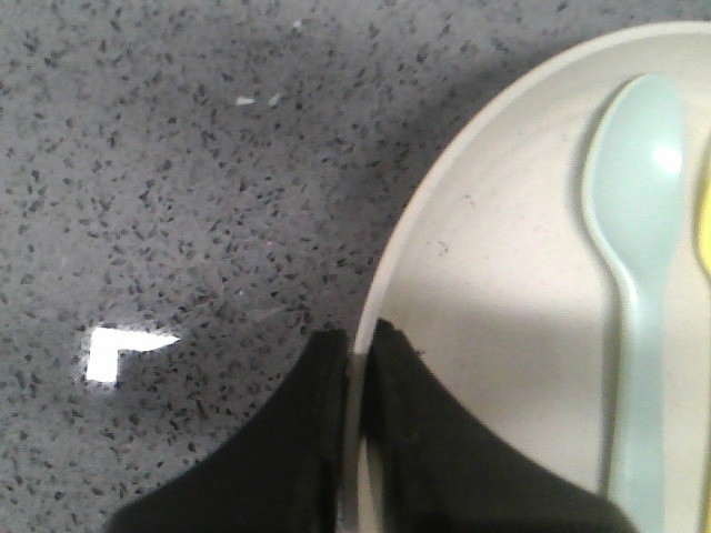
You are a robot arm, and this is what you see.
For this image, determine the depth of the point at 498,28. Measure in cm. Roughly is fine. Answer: 16
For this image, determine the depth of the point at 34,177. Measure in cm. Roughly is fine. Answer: 15
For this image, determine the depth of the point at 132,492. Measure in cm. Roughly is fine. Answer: 15
